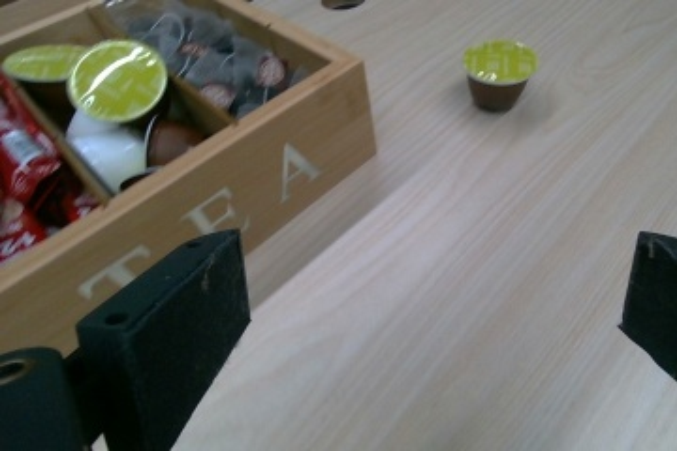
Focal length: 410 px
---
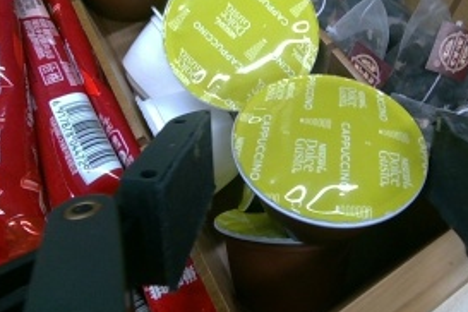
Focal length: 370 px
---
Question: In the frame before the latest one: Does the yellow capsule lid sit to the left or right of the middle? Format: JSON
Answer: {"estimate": "left"}

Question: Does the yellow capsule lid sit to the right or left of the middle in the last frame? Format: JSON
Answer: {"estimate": "right"}

